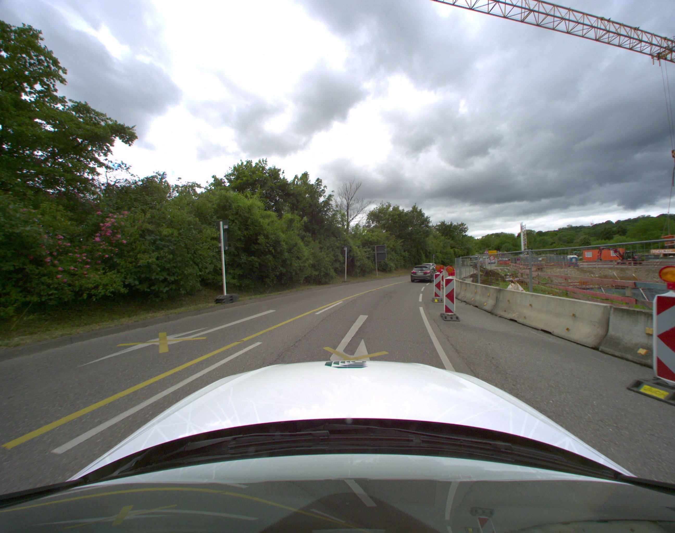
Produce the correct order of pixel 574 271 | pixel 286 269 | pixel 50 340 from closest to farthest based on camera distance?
pixel 50 340 < pixel 286 269 < pixel 574 271

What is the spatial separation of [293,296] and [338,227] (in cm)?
1268

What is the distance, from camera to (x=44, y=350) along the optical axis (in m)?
4.54

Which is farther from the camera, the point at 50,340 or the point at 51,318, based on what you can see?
the point at 51,318

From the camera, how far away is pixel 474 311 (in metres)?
8.49

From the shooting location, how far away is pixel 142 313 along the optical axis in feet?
25.5

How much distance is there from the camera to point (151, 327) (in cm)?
627

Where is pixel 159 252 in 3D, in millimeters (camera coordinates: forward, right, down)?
(7697, -5573, -375)

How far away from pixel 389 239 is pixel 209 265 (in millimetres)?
33752

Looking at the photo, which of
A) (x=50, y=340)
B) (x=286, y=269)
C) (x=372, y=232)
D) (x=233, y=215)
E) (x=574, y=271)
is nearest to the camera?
(x=50, y=340)

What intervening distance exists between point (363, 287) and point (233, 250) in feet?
27.3

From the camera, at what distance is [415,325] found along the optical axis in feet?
21.6

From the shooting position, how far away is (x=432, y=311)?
27.9 feet

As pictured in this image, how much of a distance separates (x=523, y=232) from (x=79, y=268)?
207 feet

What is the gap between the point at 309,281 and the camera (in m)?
18.5

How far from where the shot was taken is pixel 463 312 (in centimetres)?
820

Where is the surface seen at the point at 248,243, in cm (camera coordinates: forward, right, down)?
(1259, -468, -108)

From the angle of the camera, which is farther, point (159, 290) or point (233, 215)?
point (233, 215)

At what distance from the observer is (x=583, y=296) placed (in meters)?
8.95

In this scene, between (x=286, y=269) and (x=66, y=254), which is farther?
(x=286, y=269)

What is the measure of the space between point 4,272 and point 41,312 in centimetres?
138

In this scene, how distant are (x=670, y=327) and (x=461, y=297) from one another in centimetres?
814

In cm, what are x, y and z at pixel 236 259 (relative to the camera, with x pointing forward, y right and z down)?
(1202, -501, -26)
